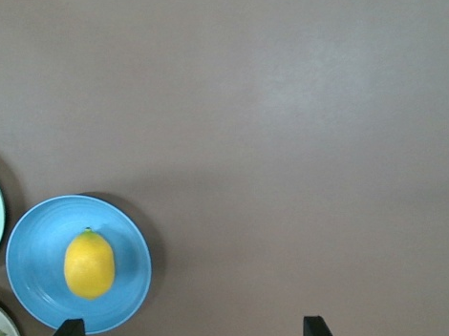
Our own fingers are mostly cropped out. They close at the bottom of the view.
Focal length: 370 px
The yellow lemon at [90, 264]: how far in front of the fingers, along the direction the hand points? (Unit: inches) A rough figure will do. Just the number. 11
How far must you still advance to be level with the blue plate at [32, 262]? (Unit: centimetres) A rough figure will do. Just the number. 33
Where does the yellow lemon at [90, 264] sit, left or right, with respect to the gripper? left
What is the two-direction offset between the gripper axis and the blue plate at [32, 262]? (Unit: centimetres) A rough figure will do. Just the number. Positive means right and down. -24, 8
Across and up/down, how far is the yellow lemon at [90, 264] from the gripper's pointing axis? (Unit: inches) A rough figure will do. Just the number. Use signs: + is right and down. -6, 3
